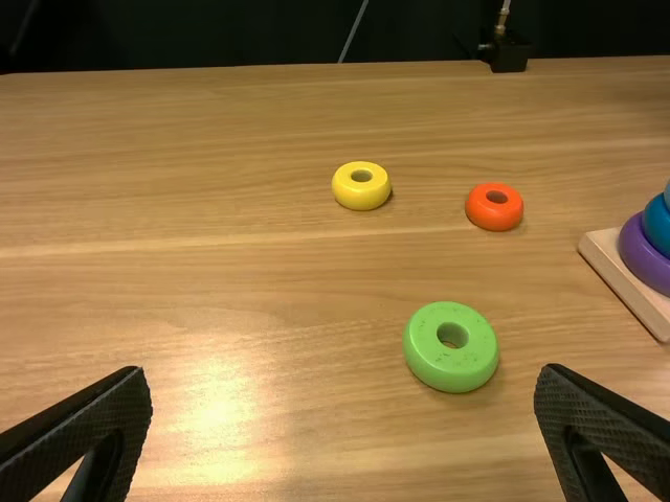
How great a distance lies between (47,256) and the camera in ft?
0.970

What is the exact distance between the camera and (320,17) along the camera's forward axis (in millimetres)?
537

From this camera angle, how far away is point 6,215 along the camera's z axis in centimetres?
32.9

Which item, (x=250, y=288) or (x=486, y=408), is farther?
(x=250, y=288)

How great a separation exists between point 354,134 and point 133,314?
27.3 centimetres

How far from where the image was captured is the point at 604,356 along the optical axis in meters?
0.237

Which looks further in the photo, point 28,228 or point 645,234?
point 28,228

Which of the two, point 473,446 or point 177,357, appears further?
point 177,357

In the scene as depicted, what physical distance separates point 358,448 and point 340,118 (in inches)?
13.66

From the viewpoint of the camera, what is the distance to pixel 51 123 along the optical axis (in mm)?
440

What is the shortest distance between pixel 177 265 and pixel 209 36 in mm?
391

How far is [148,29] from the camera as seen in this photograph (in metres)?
0.529

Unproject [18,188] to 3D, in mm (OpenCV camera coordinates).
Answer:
(-282, -53, 356)

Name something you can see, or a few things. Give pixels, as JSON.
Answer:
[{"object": "light green ring", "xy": [450, 348]}]

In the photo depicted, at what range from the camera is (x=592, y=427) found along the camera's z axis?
0.065 m

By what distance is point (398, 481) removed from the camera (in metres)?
0.189

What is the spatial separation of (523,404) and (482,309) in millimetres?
64

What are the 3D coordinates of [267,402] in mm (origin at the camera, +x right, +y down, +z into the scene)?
(-38, 82, 218)
